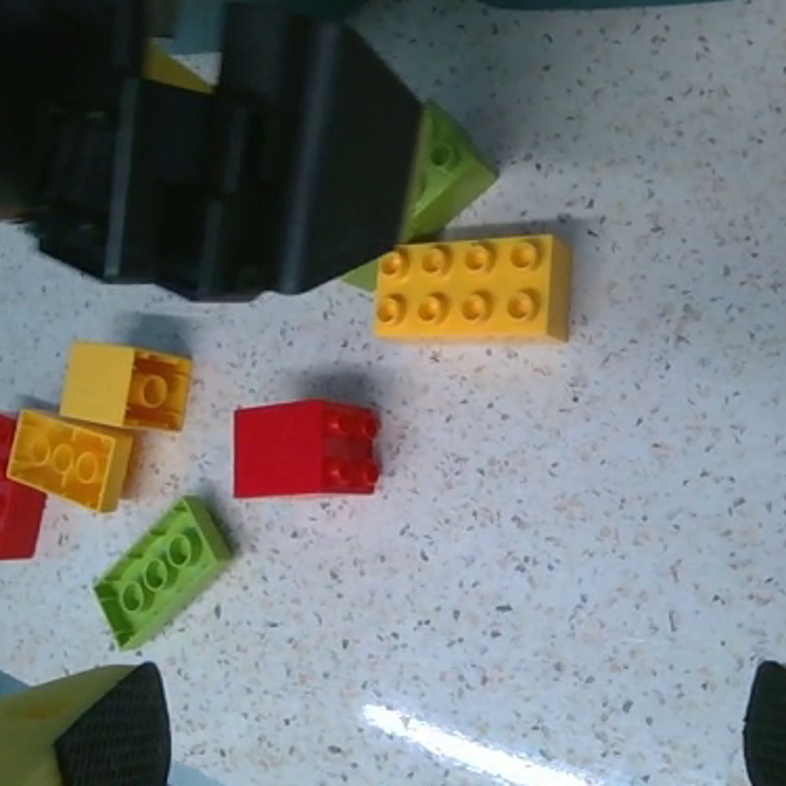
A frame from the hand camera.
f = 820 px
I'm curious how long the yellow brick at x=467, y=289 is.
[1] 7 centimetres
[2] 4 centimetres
1
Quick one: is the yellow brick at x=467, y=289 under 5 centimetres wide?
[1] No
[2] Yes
2
